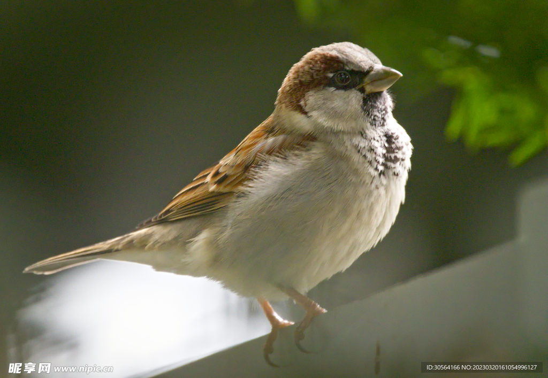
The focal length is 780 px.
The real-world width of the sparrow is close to five centimetres.
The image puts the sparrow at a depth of twenty-four centimetres.
